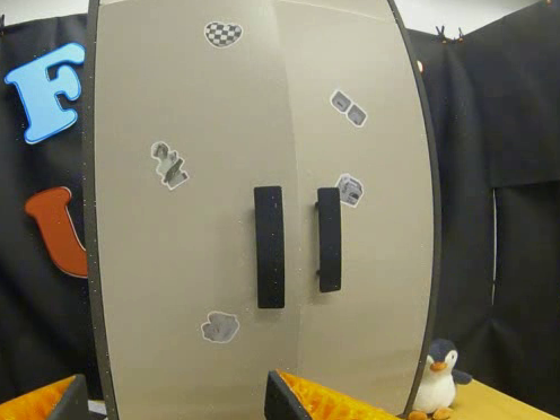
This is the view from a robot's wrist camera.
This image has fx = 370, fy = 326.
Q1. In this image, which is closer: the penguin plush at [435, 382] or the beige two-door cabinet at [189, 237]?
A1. the beige two-door cabinet

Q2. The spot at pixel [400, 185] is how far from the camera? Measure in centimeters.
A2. ~50.9 cm

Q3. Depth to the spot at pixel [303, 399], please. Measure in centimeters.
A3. ~12.5 cm

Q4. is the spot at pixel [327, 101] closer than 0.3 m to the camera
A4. no

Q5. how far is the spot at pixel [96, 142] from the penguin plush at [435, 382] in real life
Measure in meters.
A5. ~0.831 m

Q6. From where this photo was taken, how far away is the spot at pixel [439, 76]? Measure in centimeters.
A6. ~119.8 cm

